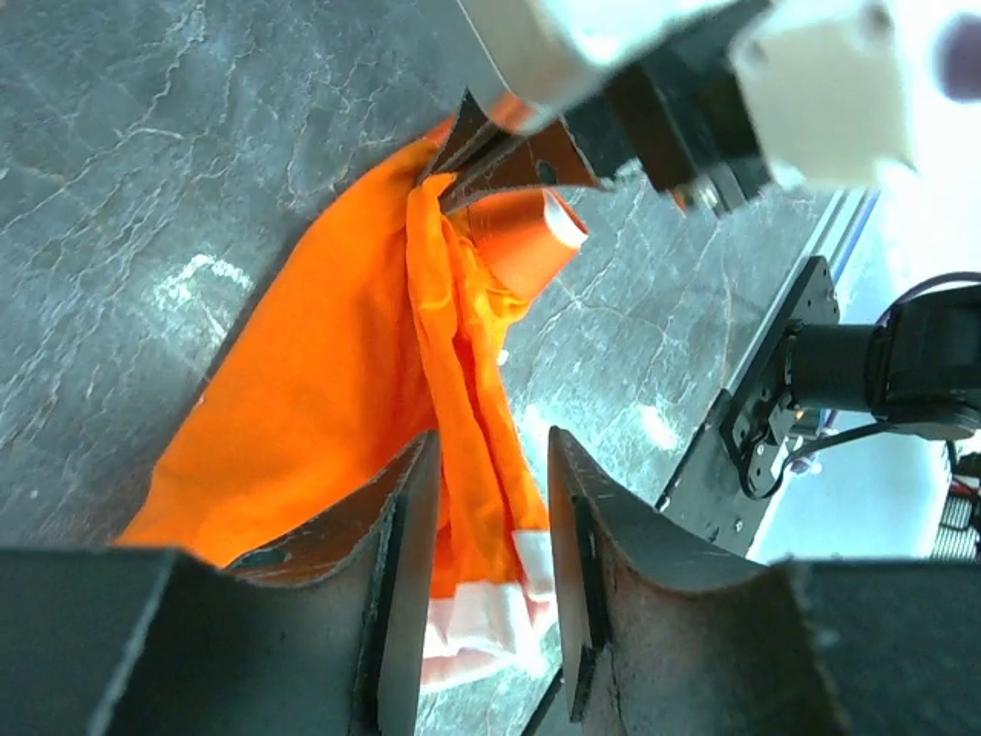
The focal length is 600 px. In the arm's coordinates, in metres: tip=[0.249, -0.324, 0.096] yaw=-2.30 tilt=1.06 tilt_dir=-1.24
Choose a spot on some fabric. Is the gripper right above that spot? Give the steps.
Fabric: pixel (370, 348)
Where the gripper would land: (372, 426)
Gap right in the picture ≈ 0.001 m
Gap up in the picture ≈ 0.025 m
Picture right, in the arm's axes = (cos(yaw), sin(yaw)) = (cos(-2.30), sin(-2.30)) = (-0.666, -0.746)
Picture up, in the arm's axes = (-sin(yaw), cos(yaw)) = (0.746, -0.666)
Move = gap right × picture right + gap up × picture up = 0.001 × (-0.666, -0.746) + 0.025 × (0.746, -0.666) = (0.018, -0.017) m
Goal = tip + move = (0.249, -0.324) + (0.018, -0.017) = (0.267, -0.341) m
Distance to move = √(0.018² + (-0.017)²) = 0.025 m
Lined up (within 0.02 m)? 0.025 ≥ 0.02, so no
